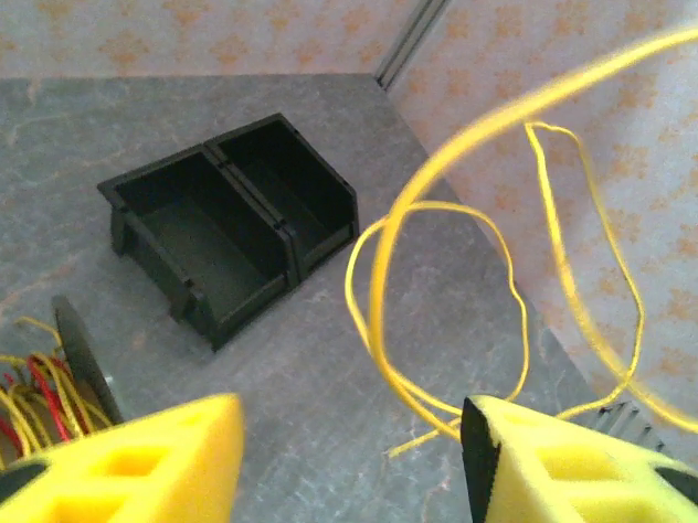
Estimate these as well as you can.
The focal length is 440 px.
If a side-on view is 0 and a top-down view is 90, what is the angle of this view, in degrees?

49°

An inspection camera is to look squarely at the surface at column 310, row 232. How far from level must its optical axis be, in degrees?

89°

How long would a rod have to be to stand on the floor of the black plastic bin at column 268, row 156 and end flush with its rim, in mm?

75mm

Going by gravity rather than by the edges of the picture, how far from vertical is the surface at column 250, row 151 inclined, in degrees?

3°

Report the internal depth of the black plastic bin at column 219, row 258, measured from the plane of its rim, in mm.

76mm

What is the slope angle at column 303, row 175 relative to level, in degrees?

89°

